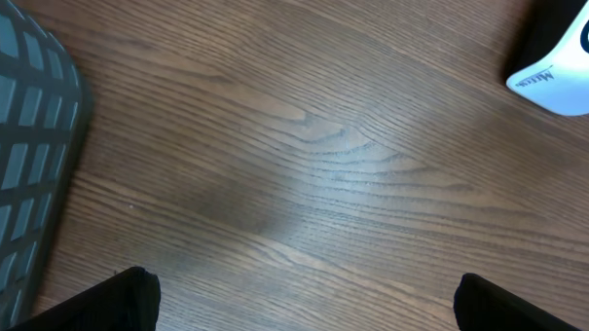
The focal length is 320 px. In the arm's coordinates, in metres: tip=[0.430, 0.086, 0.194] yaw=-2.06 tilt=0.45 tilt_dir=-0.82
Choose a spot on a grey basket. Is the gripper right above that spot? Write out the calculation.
Grey basket: at (42, 102)
Going straight down, the gripper lands at: (269, 205)
Error right in the picture ≈ -0.137 m
Error up in the picture ≈ 0.073 m
Picture right, in the arm's axes = (cos(yaw), sin(yaw)) = (cos(-2.06), sin(-2.06)) = (-0.470, -0.883)
Picture up, in the arm's axes = (-sin(yaw), cos(yaw)) = (0.883, -0.470)
Move = error right × picture right + error up × picture up = -0.137 × (-0.470, -0.883) + 0.073 × (0.883, -0.470) = (0.129, 0.087) m
New position = tip + move = (0.430, 0.086) + (0.129, 0.087) = (0.559, 0.173) m
Distance to move = √(0.129² + 0.087²) = 0.156 m
Lined up (within 0.02 m)? 0.156 ≥ 0.02, so no
